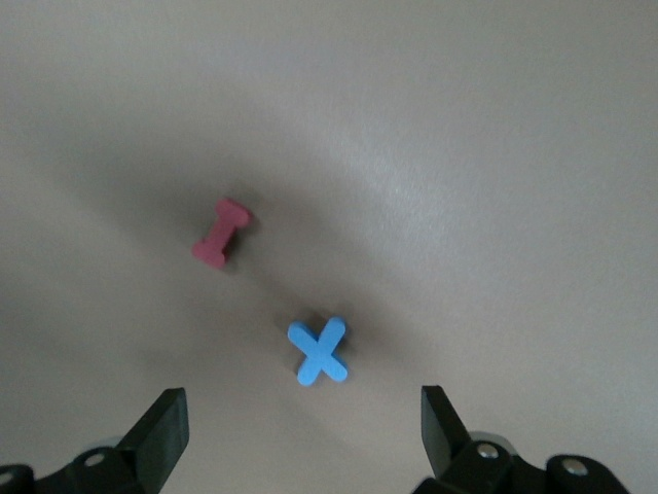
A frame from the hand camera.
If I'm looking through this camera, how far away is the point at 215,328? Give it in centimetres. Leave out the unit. 19.9
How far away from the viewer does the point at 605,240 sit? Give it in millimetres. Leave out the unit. 196
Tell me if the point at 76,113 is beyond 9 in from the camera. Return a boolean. false
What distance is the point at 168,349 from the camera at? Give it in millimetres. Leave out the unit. 200
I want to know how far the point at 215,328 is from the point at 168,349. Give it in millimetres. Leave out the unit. 27
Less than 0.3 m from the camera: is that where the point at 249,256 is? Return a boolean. true
